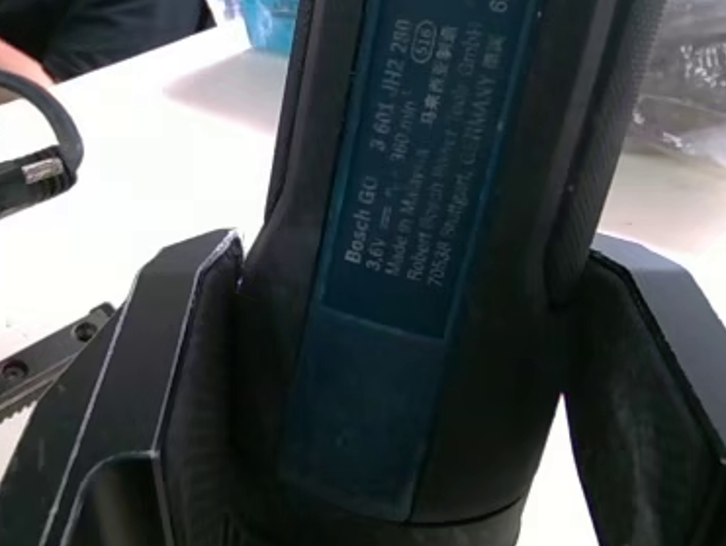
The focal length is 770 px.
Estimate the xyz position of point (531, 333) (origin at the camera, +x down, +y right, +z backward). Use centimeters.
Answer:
(0.6, 1.6, -7.6)

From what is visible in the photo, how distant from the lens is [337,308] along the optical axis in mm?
75

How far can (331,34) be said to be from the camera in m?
0.069

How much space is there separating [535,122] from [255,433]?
43 millimetres

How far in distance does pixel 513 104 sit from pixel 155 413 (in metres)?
0.040

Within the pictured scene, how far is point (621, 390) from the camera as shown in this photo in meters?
0.073

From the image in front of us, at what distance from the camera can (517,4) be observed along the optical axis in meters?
0.064

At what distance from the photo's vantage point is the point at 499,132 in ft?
0.221

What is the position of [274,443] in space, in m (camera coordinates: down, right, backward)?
(0.018, -0.009, -0.082)

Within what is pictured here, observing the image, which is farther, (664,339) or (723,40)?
(723,40)

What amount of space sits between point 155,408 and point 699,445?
43mm

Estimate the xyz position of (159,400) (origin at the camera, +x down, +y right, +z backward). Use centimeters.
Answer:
(1.0, -1.7, -6.2)

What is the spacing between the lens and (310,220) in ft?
0.243

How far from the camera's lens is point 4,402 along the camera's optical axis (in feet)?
0.559

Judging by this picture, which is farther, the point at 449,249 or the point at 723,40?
the point at 723,40

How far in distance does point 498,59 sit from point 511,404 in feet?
0.113

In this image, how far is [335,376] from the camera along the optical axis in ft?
0.253

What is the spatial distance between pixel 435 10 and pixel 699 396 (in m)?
0.038

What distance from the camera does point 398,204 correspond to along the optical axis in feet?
0.231

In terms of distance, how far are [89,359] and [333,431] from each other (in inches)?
1.02

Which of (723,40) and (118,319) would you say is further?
(723,40)
